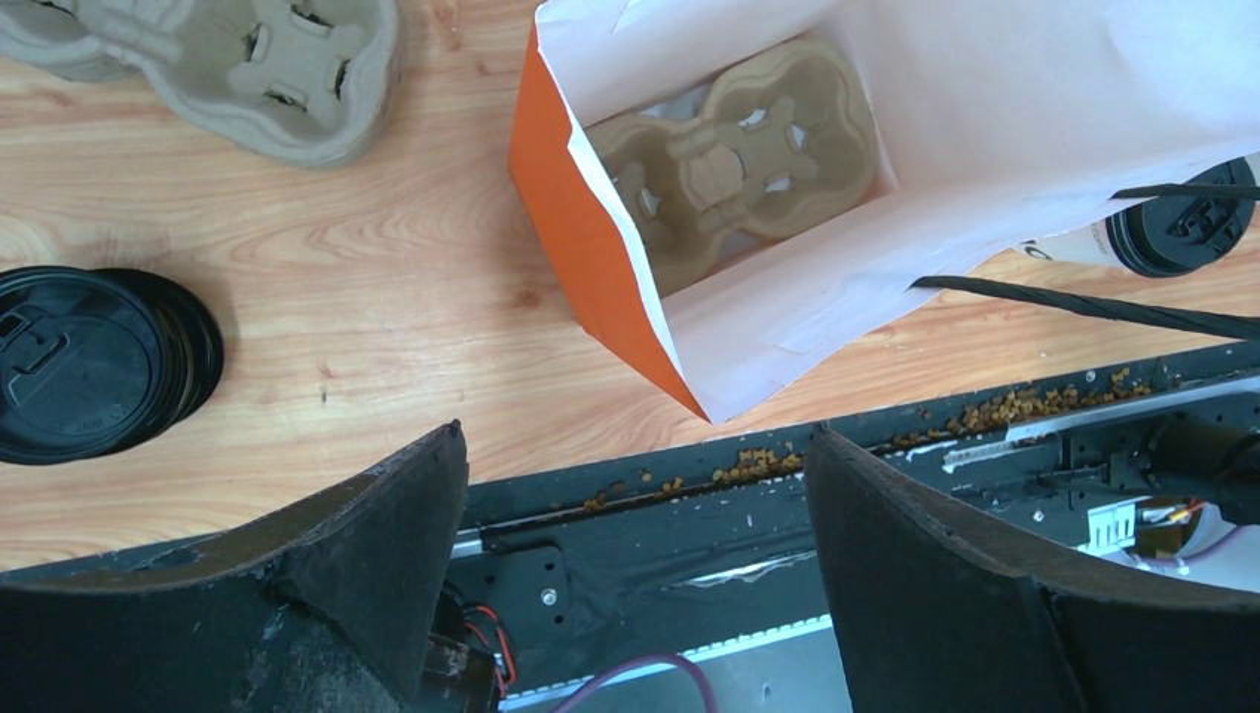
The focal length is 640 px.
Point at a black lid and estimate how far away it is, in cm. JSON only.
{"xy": [80, 333], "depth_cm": 30.7}
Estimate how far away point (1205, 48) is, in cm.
21.3
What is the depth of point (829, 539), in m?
0.128
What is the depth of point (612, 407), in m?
0.436
